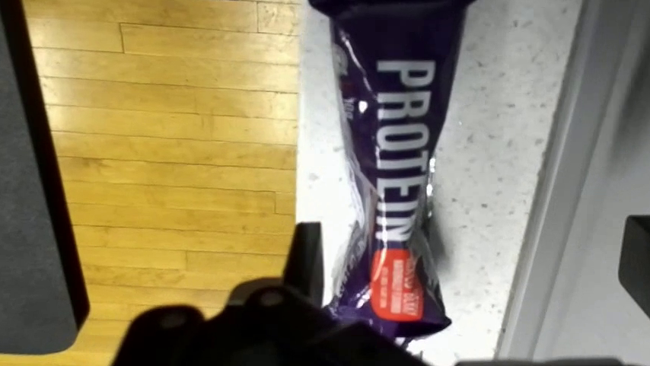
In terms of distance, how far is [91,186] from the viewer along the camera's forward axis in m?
1.262

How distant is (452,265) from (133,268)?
1.271 metres

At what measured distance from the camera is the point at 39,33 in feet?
3.578

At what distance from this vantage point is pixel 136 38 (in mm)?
1085

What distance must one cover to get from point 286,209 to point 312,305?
1.169 metres

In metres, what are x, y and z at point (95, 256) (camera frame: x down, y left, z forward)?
(0.172, 0.538, 1.359)

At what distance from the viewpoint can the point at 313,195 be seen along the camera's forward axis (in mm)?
207

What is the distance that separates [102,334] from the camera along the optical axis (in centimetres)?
149.3

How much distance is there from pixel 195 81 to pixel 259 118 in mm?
143

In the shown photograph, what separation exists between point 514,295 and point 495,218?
0.037 metres

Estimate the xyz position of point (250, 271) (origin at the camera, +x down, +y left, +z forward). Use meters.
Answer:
(0.215, 0.180, 1.371)

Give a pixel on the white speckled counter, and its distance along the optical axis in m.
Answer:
[504,138], 0.191 m

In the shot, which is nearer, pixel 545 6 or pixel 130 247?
pixel 545 6

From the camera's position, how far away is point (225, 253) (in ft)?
4.405

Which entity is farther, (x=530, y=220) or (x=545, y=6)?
(x=530, y=220)

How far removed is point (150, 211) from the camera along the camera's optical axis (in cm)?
129.0

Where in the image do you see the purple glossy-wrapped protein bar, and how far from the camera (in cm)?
[399,130], 16.2 cm

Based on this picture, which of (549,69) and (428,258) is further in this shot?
(428,258)

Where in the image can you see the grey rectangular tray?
(587, 78)

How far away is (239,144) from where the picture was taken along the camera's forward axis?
47.11 inches
